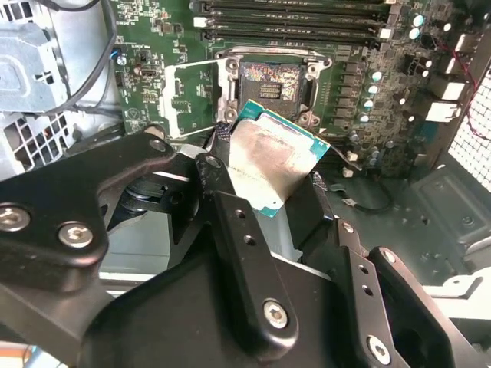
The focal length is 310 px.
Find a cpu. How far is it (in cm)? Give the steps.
Location: (269, 163)
Opposite edges: (229, 140), (299, 180)
Apparent span = √((299 − 229)² + (180 − 140)²) = 81 px
True span ≈ 4.0 cm
Distance from the camera = focal length × true span ÷ apparent span = 310 × 4.0 ÷ 81 = 15.3 cm
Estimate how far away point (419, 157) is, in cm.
29.2
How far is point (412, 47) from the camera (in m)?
0.26
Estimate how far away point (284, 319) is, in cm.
6.2
